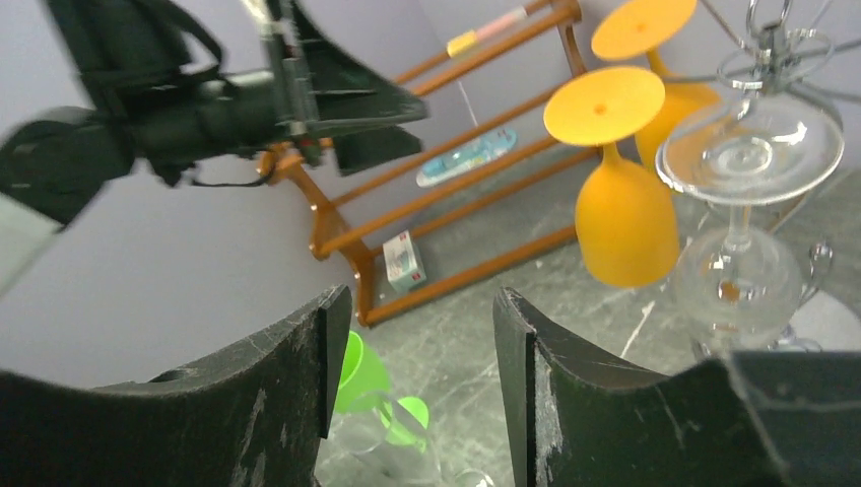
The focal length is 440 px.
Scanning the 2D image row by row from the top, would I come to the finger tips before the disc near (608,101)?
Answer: No.
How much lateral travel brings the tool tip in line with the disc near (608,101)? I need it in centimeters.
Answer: 11.6 cm right or so.
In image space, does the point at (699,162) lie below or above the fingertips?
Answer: The point at (699,162) appears above the fingertips in the photo.
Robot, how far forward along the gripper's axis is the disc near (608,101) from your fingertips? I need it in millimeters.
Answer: 174 mm ahead.
